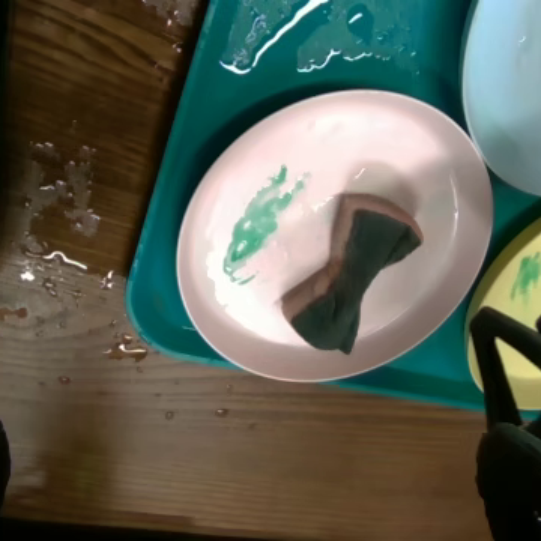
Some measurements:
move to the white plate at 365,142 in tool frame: Right: 6.6cm, up: 1.8cm and forward: 20.1cm.
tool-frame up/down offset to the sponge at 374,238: Down: 3.0cm.
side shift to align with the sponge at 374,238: Right: 7.2cm.
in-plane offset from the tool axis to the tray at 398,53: Right: 7.9cm and up: 6.3cm.
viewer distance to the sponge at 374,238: 27.0cm.
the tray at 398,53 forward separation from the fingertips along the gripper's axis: 20.2cm.
